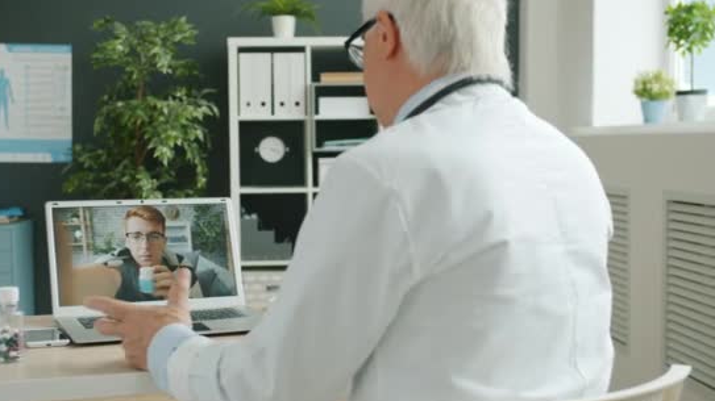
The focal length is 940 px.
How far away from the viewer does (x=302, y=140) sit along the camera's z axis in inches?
212

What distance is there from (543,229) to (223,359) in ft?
1.55

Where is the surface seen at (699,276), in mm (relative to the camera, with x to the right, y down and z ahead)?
(1102, 246, 3043)

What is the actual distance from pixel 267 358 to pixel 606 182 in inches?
116

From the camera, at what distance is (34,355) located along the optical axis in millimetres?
1910

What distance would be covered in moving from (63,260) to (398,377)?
125 centimetres

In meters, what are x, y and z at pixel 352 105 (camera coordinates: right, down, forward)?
(-0.03, -0.50, 4.95)

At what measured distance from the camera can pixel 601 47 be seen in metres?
4.56

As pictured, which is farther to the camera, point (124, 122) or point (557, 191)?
point (124, 122)

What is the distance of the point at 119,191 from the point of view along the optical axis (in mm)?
4849

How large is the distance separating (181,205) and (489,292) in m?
1.26

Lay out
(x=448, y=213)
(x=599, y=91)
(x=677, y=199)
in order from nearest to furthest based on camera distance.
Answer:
(x=448, y=213) < (x=677, y=199) < (x=599, y=91)

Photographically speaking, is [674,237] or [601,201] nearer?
[601,201]

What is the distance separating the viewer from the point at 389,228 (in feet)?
3.81

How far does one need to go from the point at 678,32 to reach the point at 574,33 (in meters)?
1.18

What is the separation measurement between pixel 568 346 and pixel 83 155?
4.02 m

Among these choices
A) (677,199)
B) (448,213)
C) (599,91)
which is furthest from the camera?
(599,91)

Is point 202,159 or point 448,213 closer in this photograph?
point 448,213

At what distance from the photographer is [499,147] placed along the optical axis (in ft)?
4.03

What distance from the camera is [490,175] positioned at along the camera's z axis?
120 centimetres

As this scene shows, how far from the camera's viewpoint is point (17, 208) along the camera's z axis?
5248 mm

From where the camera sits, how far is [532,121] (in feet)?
4.33

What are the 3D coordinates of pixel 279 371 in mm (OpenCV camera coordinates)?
(-100, 220, 1212)
